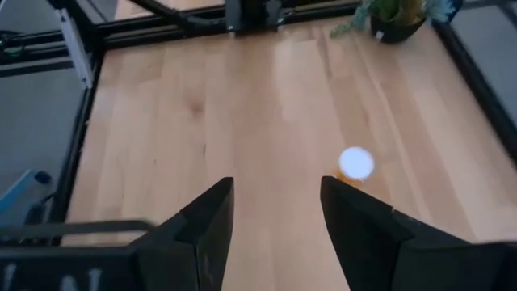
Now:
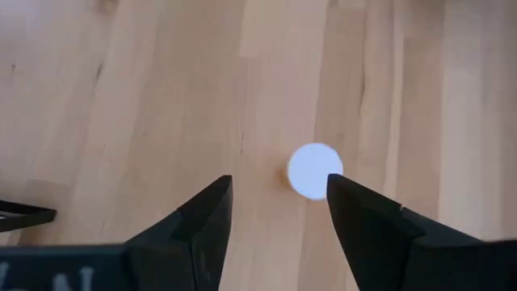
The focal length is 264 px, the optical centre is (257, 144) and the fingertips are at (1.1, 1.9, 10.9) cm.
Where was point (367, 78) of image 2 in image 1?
[366, 111]
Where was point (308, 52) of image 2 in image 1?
[325, 106]
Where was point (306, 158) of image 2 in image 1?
[350, 157]
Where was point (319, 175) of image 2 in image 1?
[362, 165]
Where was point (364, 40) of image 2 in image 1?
[356, 91]
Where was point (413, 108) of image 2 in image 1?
[403, 120]
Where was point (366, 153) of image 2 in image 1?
[384, 153]
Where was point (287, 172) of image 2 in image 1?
[341, 168]
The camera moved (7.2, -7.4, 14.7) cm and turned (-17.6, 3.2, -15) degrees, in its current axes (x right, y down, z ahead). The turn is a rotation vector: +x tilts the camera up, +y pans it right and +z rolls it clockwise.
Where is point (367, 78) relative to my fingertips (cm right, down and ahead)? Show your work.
Same point in image 1: (366, 111)
Lens distortion: small
Without the rotation = (366, 111) rotated by (17.6, -3.2, 15) degrees = (372, 56)
Parallax in y = 56 − 78 = -22 px
Pixels from centre = 56 − 144 = -88 px
Depth = (focal length × move down − pixels from centre × move ahead) ÷ parallax = (264 × (-7.4) − (-88) × 14.7) ÷ (-22) = (-1953.6 − (-1293.6)) ÷ (-22) = -660 ÷ (-22) = 30.0 cm
Right of the camera = (x − centre x) × depth ÷ focal length = (367 − 257) × 30.0 ÷ 264 = 12.5 cm
Down from the camera = (y − centre y) × depth ÷ focal length = (78 − 144) × 30.0 ÷ 264 = -7.5 cm
Offset = (right, down, depth) − fingertips = (12.5, -7.5, 30.0) − (1.1, 1.9, 10.9) = (11.4, -9.4, 19.1) cm
Is that point where the fingertips would close? no
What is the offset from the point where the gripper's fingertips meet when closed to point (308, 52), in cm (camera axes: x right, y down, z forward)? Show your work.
Same point in image 1: (325, 106)
Lens distortion: small
Without the rotation = (325, 106) rotated by (17.6, -3.2, 15) degrees = (334, 38)
Parallax in x = 334 − 308 = 26 px
Pixels from centre = 334 − 257 = 77 px
Depth = (focal length × move right − pixels from centre × move ahead) ÷ parallax = (264 × 7.2 − 77 × 14.7) ÷ 26 = (1900.8 − 1131.9) ÷ 26 = 768.9 ÷ 26 = 29.6 cm
Right of the camera = (x − centre x) × depth ÷ focal length = (308 − 257) × 29.6 ÷ 264 = 5.7 cm
Down from the camera = (y − centre y) × depth ÷ focal length = (52 − 144) × 29.6 ÷ 264 = -10.3 cm
Offset = (right, down, depth) − fingertips = (5.7, -10.3, 29.6) − (1.1, 1.9, 10.9) = (4.6, -12.2, 18.7) cm
Is that point where the fingertips would close? no
